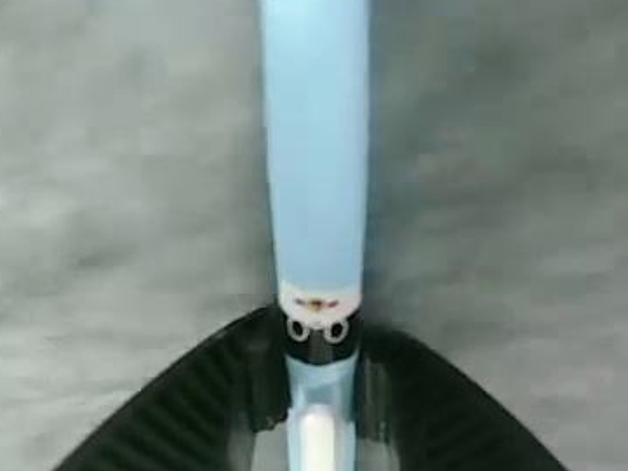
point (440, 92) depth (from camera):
94mm.
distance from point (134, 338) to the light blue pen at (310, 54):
65mm.
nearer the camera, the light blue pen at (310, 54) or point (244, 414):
The light blue pen at (310, 54).
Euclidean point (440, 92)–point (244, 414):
51mm.
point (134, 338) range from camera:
130mm.
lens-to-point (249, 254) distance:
115mm.
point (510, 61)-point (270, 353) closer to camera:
Point (510, 61).
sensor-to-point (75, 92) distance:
102mm.
